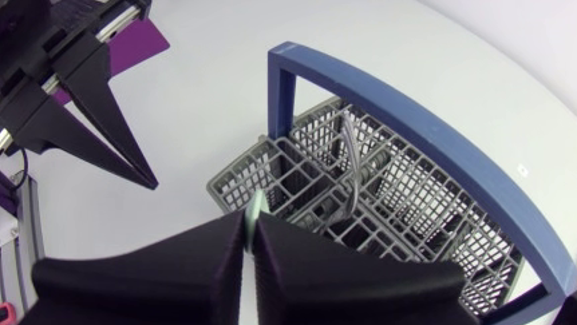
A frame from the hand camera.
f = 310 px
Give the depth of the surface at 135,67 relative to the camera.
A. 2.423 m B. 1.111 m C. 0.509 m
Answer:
C
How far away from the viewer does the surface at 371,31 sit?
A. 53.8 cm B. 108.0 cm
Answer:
A
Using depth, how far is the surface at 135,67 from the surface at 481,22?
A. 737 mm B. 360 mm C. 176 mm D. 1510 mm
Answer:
A
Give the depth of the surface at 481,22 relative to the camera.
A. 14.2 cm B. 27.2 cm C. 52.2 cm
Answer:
C
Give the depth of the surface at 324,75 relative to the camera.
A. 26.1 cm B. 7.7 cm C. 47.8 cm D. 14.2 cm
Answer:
D
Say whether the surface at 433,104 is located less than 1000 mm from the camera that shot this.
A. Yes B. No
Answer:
A
